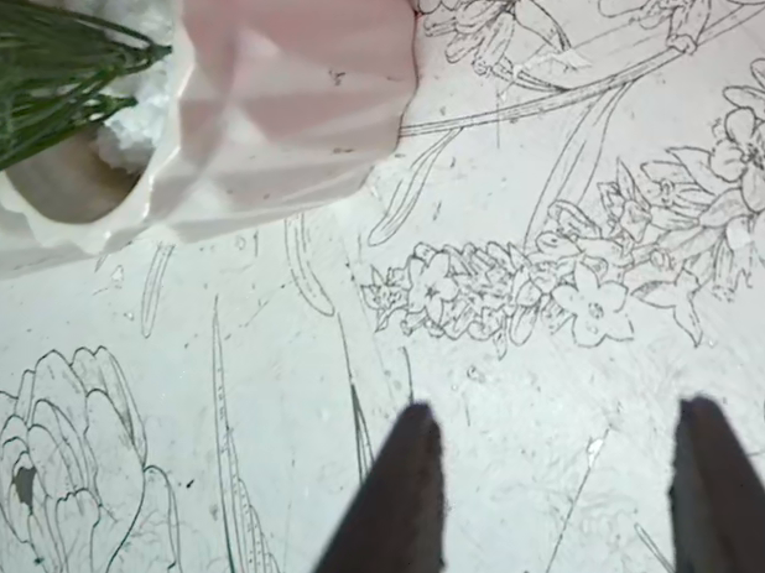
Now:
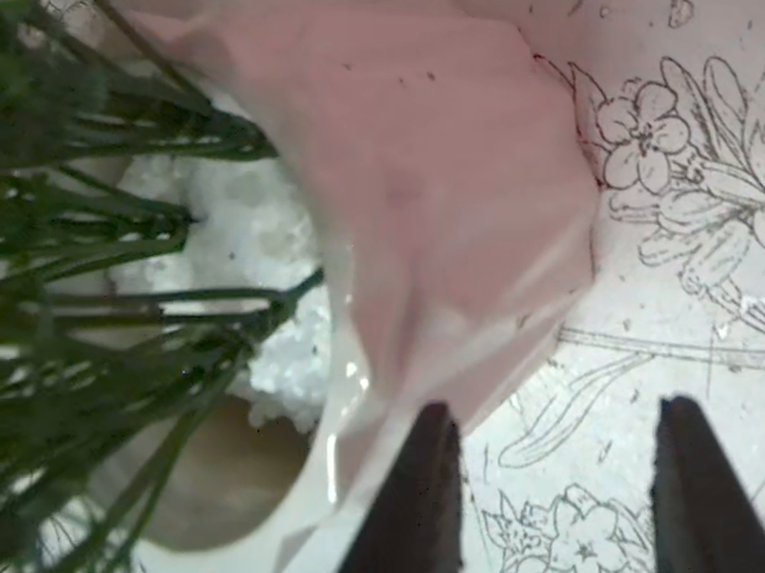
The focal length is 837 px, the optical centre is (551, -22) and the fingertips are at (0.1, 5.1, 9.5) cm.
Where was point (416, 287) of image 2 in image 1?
[238, 20]
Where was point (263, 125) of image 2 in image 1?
out of view
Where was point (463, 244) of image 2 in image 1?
[280, 8]
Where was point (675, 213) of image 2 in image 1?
[466, 19]
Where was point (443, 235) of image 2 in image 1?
out of view
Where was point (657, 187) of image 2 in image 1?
[453, 4]
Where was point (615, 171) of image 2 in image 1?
[425, 0]
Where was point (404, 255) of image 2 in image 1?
out of view
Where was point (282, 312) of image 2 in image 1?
[154, 54]
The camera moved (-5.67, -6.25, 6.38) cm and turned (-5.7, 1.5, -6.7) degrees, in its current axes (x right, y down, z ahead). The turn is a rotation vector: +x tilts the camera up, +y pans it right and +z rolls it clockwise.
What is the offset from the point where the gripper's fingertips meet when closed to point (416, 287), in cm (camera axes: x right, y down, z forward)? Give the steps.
In image 1: (238, 20)
Lens distortion: small
Corrected for the turn = (238, 20) rotated by (5.7, -1.5, 6.7) degrees = (214, -102)
Shift in y = -102 - 287 = -389 px
Pixels from centre = -102 - (-22) = -80 px
Depth = (focal length × move down - pixels from centre × move ahead) / shift = (837 × (-6.25) - (-80) × 6.38) / (-389) = (-5231.25 - (-510.4)) / (-389) = -4720.85 / (-389) = 12.1 cm
Right of the camera ≈ -2.0 cm
Down from the camera ≈ 4.2 cm
From the fingertips = (right, down, depth) - fingertips = (-2.0, 4.2, 12.1) - (0.1, 5.1, 9.5) = (-2.1, -0.9, 2.6) cm
Between the fingers? no
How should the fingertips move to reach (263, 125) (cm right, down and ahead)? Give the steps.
In image 1: out of view, so can't triangulate
Depth by eye ≈ 12.2 cm
Right of the camera = (x - centre x) × depth / focal length = (263 - 551) × 12.2 / 837 = -4.2 cm
Down from the camera = (y - centre y) × depth / focal length = (125 - (-22)) × 12.2 / 837 = 2.1 cm
From the fingertips = (right, down, depth) - fingertips = (-4.2, 2.1, 12.2) - (0.1, 5.1, 9.5) = (-4.3, -3.0, 2.7) cm
Between the fingers? no
